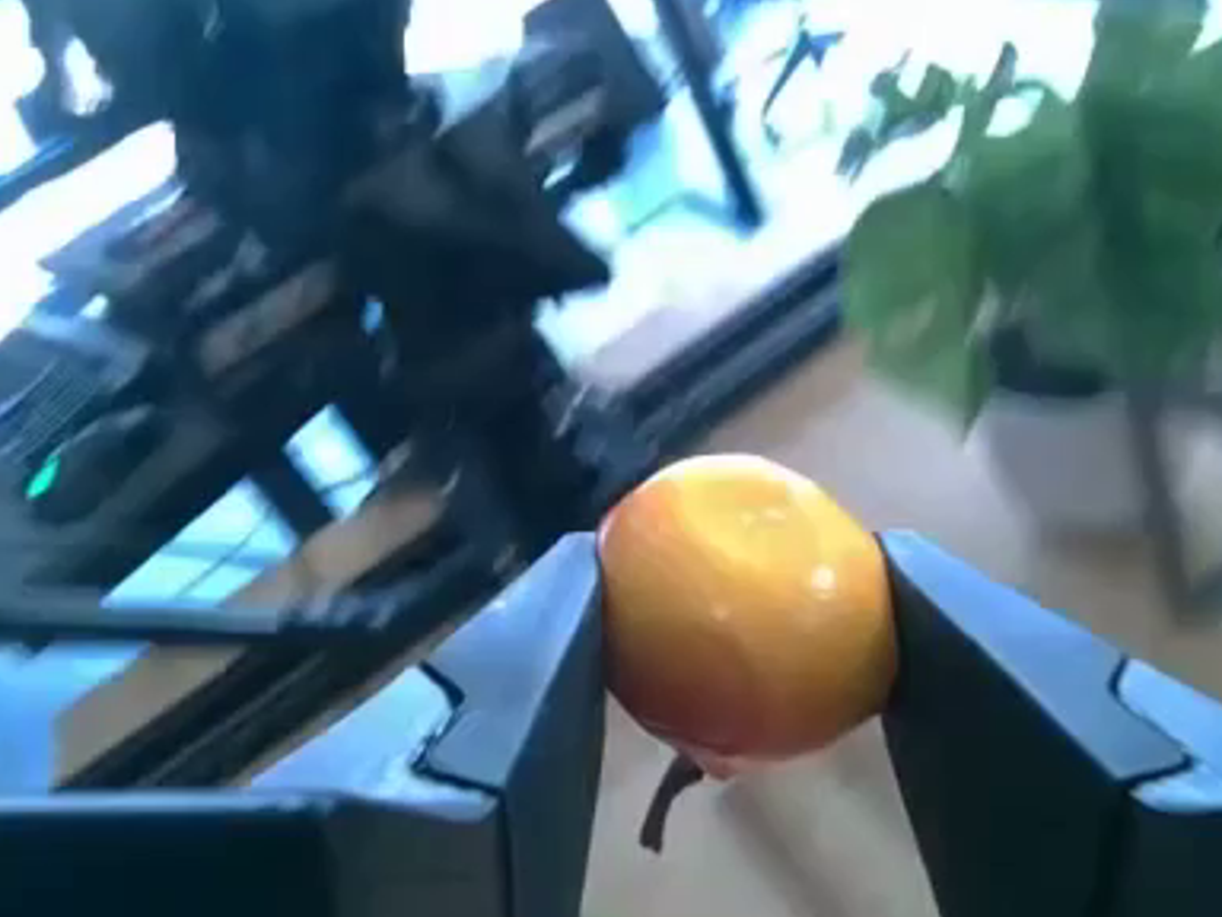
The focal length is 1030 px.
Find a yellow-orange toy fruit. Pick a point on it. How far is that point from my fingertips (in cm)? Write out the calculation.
Where the fingertips would meet: at (753, 567), depth ≈ 10.9 cm
Yellow-orange toy fruit: at (752, 609), depth ≈ 8.7 cm
Forward = object depth − fingertip depth = 8.7 − 10.9 = -2.2 cm
Right of the fingertips ≈ -0.2 cm
Down from the fingertips ≈ 0.0 cm
Straight-line distance = √(forward² + right² + down²) = √((-2.2)² + (-0.2)² + 0.0²) = 2.2 cm
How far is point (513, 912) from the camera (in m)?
0.063
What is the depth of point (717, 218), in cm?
288.2
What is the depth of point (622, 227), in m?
3.117
